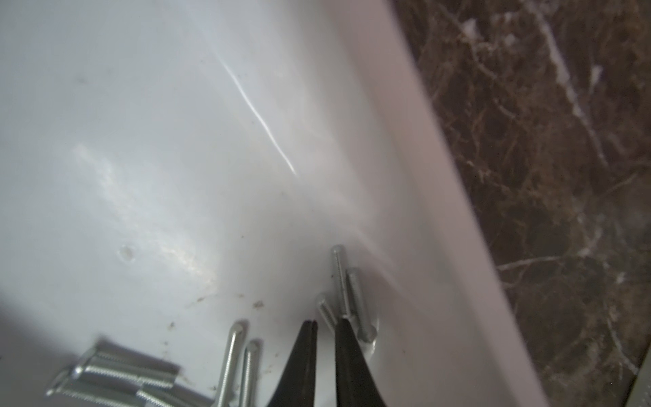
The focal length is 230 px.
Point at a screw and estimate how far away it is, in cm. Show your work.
Position in the image: (367, 332)
Endpoints: (355, 267), (368, 342)
Size in pixels = √((368 − 355)² + (342 − 267)²) = 76 px
Physical size ≈ 3.5 cm
Depth = focal length × physical size ÷ size in pixels = 230 × 3.5 ÷ 76 = 10.6 cm
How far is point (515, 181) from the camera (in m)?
0.112
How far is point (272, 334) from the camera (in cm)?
10.1
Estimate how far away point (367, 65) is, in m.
0.086
